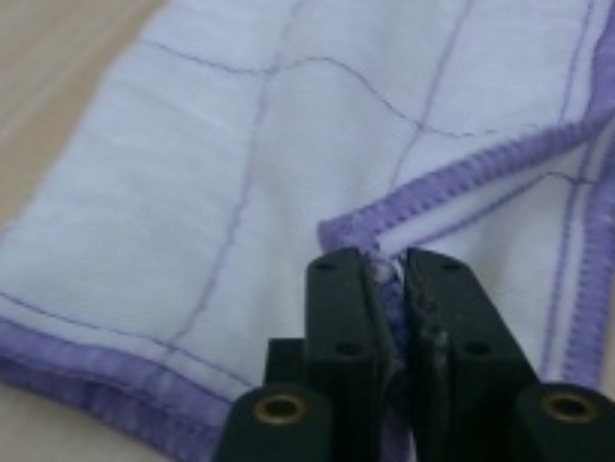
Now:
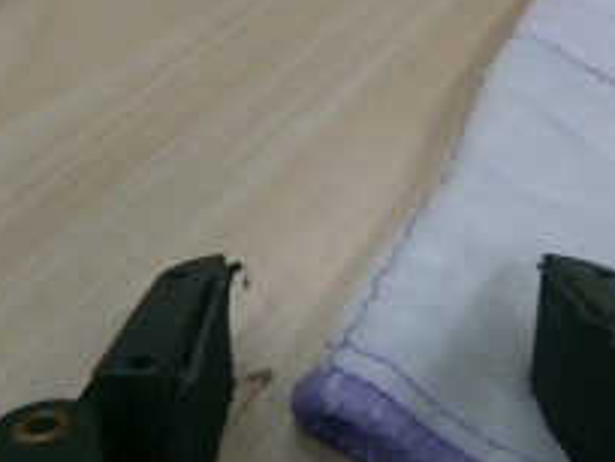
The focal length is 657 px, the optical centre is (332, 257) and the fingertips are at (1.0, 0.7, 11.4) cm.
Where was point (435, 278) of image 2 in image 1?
[43, 223]
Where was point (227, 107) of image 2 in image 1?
out of view
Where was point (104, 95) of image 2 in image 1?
out of view
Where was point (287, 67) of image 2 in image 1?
out of view
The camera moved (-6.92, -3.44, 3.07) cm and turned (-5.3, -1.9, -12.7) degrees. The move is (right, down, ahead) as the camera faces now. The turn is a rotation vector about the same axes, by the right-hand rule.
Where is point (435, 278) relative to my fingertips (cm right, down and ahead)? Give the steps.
In image 1: (43, 223)
Lens distortion: small
Without the rotation = (43, 223) rotated by (5.3, 1.9, 12.7) degrees = (86, 102)
Shift in x = 86 − 435 = -349 px
Pixels from centre = 86 − 332 = -246 px
Depth = (focal length × move right − pixels from centre × move ahead) / shift = (657 × (-6.92) − (-246) × 3.07) / (-349) = (-4546.44 − (-755.22)) / (-349) = -3791.22 / (-349) = 10.9 cm
Right of the camera = (x − centre x) × depth / focal length = (435 − 332) × 10.9 / 657 = 1.7 cm
Down from the camera = (y − centre y) × depth / focal length = (278 − 257) × 10.9 / 657 = 0.3 cm
From the fingertips = (right, down, depth) − fingertips = (1.7, 0.3, 10.9) − (1.0, 0.7, 11.4) = (0.7, -0.4, -0.5) cm
Between the fingers? yes
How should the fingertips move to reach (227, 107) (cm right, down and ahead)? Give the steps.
In image 1: out of view, so can't triangulate
Depth ≈ 13.9 cm
Right of the camera = (x − centre x) × depth / focal length = (227 − 332) × 13.9 / 657 = -2.2 cm
Down from the camera = (y − centre y) × depth / focal length = (107 − 257) × 13.9 / 657 = -3.2 cm
From the fingertips = (right, down, depth) − fingertips = (-2.2, -3.2, 13.9) − (1.0, 0.7, 11.4) = (-3.2, -3.9, 2.5) cm
Between the fingers? no
